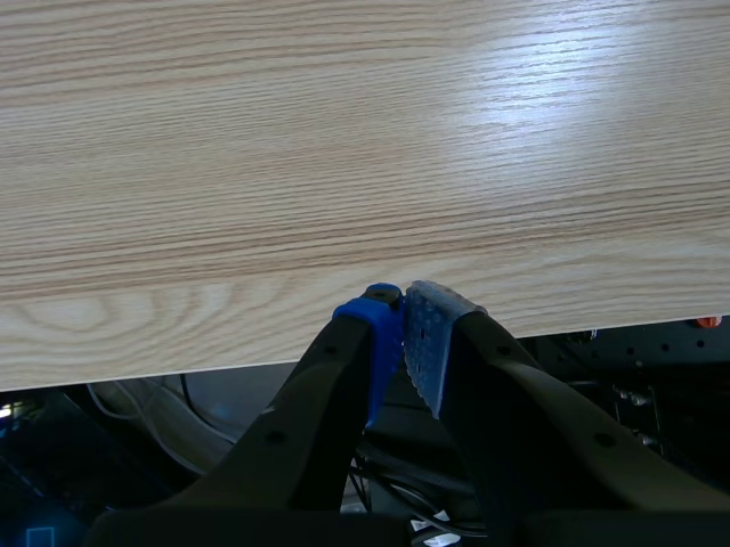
The spot at (x=461, y=531) and the spot at (x=132, y=457): which of them is farther from the lens?
=> spot at (x=132, y=457)
Which is nearer to us in this shot, the spot at (x=148, y=168) or the spot at (x=529, y=377)?
=> spot at (x=529, y=377)
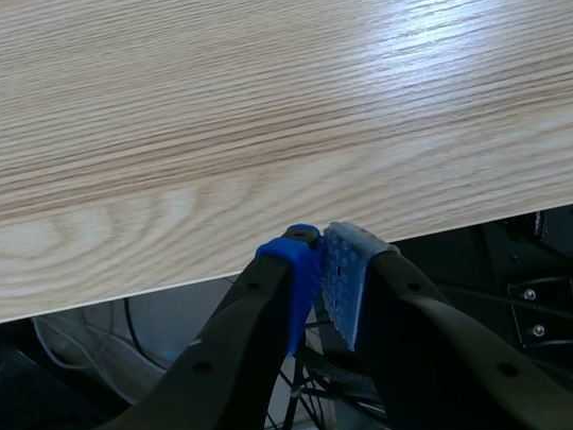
The spot at (x=508, y=291) and the spot at (x=87, y=237): which of them is farther from the lens?
=> spot at (x=508, y=291)
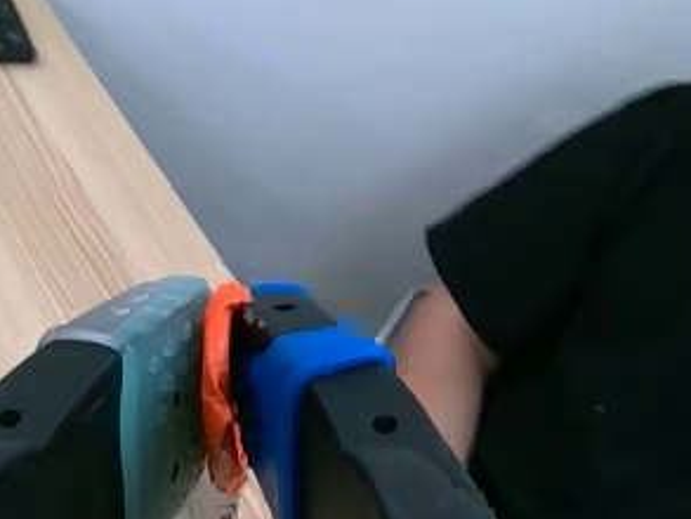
The spot at (x=550, y=138) and the spot at (x=326, y=296): which of them is farther from the lens?
=> spot at (x=326, y=296)
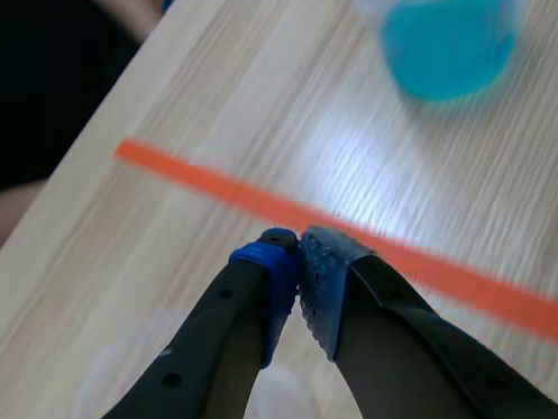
The spot at (x=111, y=9) and the spot at (x=38, y=243): which of them is farther from the lens?
=> spot at (x=111, y=9)
